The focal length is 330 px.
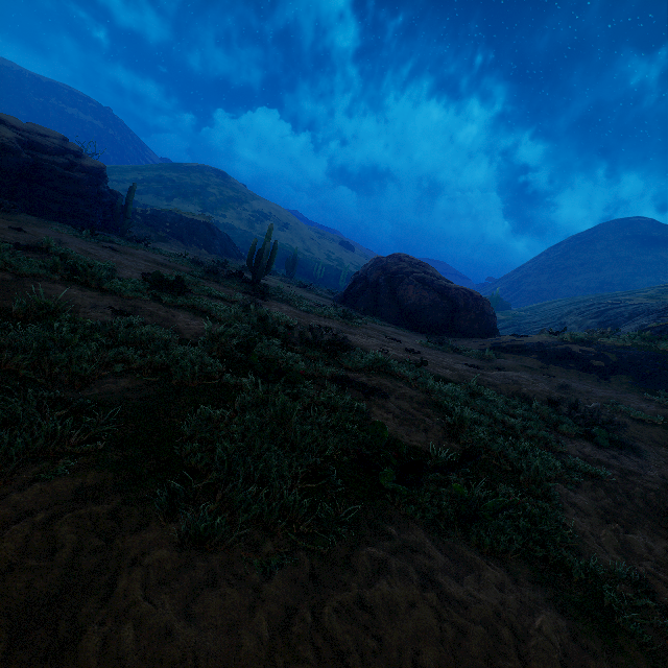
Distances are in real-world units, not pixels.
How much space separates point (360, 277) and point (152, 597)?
76.3 ft

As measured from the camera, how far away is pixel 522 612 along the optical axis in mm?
2039

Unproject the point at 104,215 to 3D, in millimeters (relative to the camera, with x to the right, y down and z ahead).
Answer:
(-15616, -8075, 22766)

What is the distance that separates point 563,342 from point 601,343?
1462mm

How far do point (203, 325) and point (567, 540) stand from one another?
238 inches

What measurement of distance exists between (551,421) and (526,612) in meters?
6.07

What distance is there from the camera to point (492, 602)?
6.59 ft

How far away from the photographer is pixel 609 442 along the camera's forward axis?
6.70 meters

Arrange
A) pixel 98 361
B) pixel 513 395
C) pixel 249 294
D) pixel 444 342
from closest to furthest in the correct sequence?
pixel 98 361 < pixel 513 395 < pixel 249 294 < pixel 444 342

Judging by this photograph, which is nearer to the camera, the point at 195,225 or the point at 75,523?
the point at 75,523

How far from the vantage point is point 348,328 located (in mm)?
12008

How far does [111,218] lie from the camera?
24.3m

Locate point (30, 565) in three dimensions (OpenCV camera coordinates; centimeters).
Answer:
(-132, 101, 145)

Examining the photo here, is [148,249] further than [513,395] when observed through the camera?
Yes

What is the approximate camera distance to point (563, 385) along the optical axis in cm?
1128

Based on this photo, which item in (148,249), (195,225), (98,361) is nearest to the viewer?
(98,361)

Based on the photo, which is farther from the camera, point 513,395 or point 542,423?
point 513,395

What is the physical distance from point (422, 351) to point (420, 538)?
10076 mm

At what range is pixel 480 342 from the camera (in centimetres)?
1677

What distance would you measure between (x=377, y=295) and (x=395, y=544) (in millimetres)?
20483

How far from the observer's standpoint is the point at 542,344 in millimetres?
15289

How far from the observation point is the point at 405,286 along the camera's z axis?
20438 millimetres

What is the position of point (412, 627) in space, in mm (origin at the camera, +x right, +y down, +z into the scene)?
(401, 1496, 1700)
